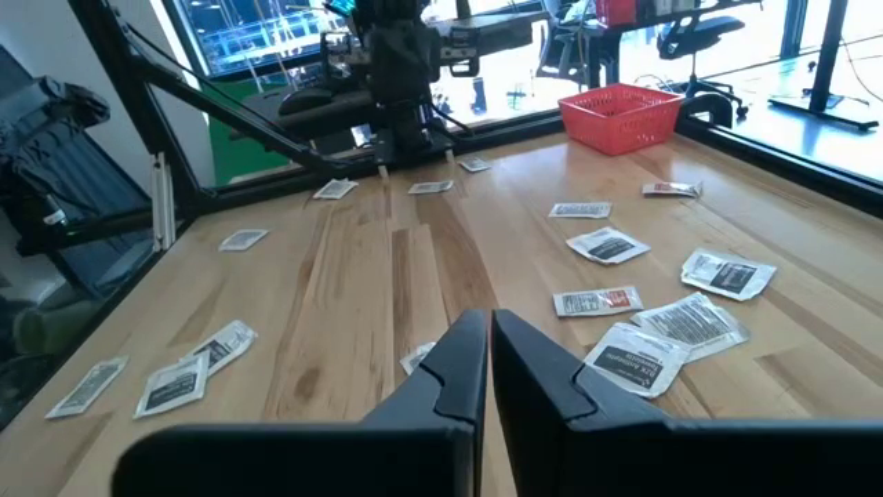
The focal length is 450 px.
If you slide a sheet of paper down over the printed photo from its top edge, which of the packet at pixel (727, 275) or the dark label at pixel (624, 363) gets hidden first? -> the packet
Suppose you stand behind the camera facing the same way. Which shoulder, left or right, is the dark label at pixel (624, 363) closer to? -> right
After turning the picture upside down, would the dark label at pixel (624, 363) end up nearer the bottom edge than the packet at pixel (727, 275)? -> no
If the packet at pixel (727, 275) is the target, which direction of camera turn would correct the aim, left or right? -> right
